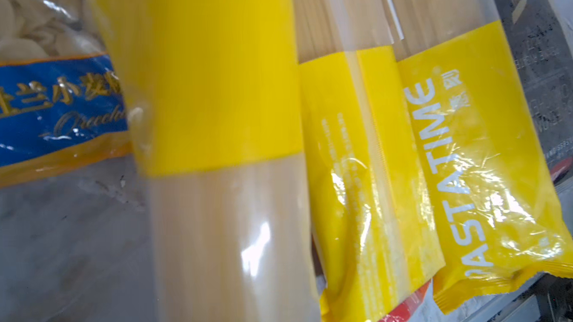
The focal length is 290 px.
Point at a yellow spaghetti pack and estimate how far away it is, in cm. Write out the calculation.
Pixel: (504, 234)
Opposite edges: (428, 50), (513, 289)
Apparent span = √((513 - 428)² + (289 - 50)²) = 254 px
Physical span ≈ 15.4 cm
Distance = focal length · physical span / apparent span = 290 · 15.4 / 254 = 17.6 cm
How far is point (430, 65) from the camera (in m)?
0.165
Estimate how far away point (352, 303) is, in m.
0.137
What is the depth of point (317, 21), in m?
0.130
